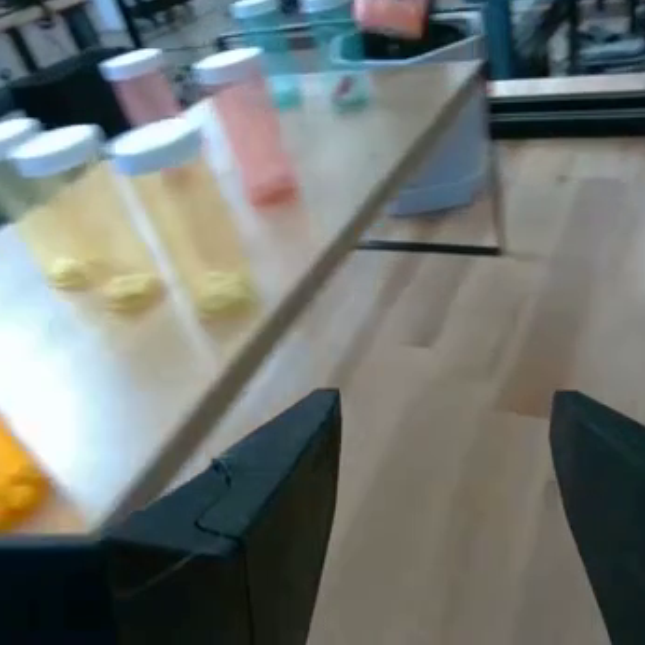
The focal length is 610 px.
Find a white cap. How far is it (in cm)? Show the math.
Location: (66, 148)
Edges: (15, 164), (100, 136)
Size in pixels = sqrt((100 - 15)**2 + (164 - 136)**2) = 89 px
Real size ~ 2.6 cm
Depth = focal length * real size / size in pixels = 610 * 2.6 / 89 = 17.8 cm
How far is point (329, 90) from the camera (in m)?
0.387
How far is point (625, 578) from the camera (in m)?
0.081
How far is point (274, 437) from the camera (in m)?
0.083
